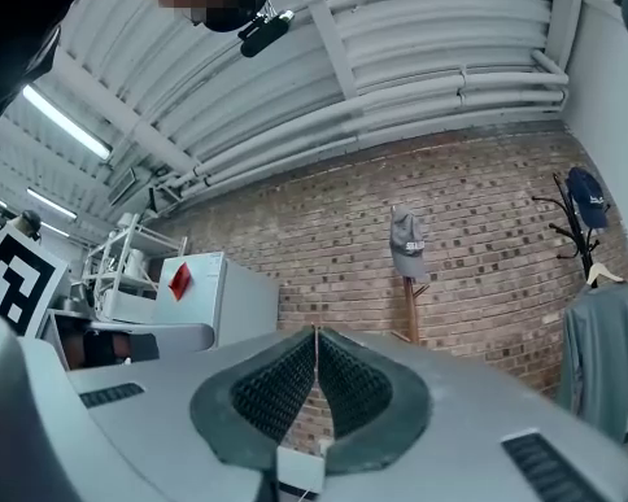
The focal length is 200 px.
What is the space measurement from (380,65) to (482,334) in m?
1.92

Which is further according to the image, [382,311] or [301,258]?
[301,258]

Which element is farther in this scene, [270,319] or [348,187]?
[348,187]

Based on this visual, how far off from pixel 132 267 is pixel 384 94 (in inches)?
99.14

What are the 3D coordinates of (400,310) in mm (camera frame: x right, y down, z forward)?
(476, 339, 1032)

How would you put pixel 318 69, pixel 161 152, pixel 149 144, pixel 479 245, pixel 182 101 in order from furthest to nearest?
pixel 161 152 → pixel 149 144 → pixel 182 101 → pixel 318 69 → pixel 479 245

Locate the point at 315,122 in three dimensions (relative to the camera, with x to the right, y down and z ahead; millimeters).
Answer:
(15, -910, 1210)

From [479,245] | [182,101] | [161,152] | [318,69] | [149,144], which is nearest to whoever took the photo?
[479,245]

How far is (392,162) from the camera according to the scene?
1334 mm

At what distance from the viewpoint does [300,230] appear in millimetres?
1467

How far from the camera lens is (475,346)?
2.656 ft

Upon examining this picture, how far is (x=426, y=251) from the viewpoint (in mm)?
1066

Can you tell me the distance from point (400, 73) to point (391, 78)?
0.277 ft

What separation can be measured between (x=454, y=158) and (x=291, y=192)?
1329mm

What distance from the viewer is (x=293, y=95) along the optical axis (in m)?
1.35

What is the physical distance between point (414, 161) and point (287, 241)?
1141 mm

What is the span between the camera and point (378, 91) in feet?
3.28

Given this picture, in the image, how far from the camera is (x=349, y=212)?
4.425 ft

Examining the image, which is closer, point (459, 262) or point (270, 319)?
point (459, 262)

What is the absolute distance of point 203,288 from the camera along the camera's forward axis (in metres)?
0.82

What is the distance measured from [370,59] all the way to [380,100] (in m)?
0.44

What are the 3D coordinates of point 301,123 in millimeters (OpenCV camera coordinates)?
(-89, -912, 1227)

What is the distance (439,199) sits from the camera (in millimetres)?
1113
